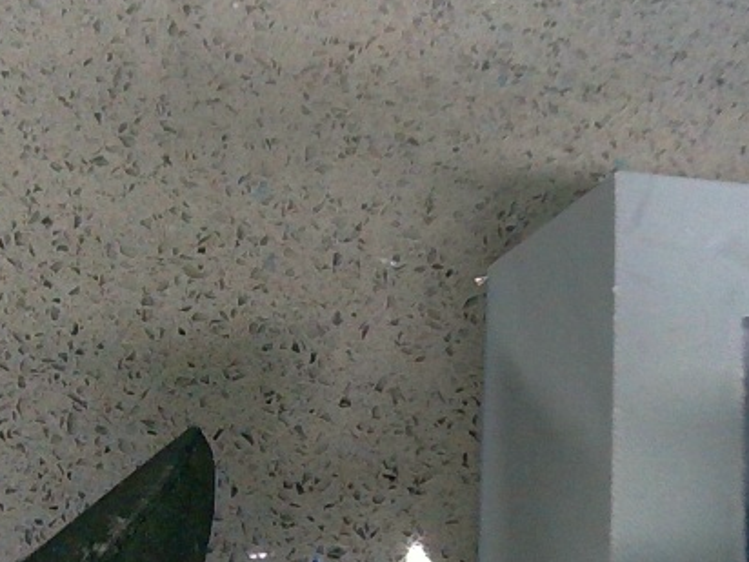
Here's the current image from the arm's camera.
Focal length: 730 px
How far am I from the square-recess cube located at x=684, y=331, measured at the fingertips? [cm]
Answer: Close to 2.9 centimetres.
